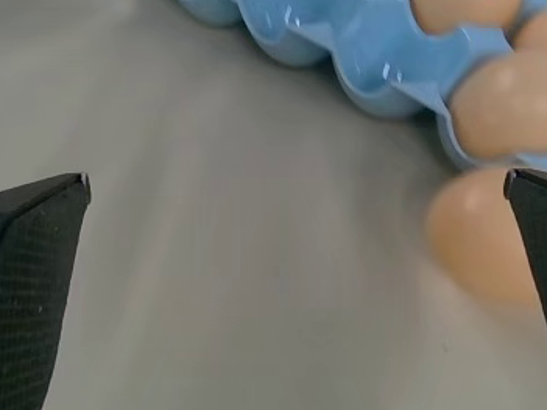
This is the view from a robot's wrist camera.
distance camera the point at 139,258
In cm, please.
19.8
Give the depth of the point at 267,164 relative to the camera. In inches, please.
9.1
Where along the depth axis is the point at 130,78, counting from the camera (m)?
0.261
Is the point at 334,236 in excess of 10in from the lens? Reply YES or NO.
NO
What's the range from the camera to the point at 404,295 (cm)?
19.4
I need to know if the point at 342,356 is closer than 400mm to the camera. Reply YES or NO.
YES
